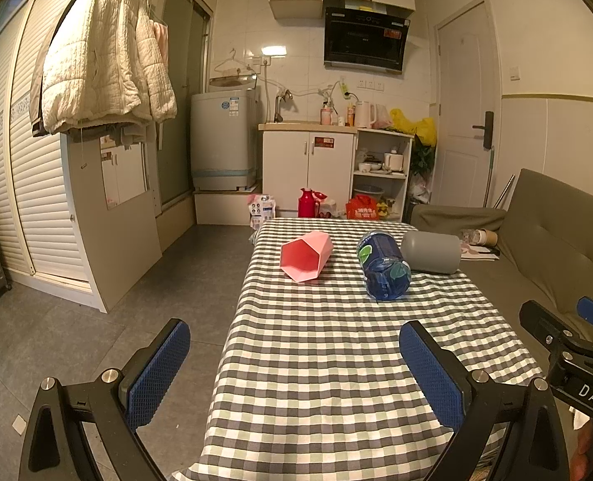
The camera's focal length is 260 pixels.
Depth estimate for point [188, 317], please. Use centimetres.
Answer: 99.0 centimetres.
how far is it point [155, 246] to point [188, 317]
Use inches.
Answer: 25.5 inches.
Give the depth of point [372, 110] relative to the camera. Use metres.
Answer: 1.843 metres.
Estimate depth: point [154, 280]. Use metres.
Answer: 1.227 metres.
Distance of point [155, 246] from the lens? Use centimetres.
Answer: 139.9 centimetres.
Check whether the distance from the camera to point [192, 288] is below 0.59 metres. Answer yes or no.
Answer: No.
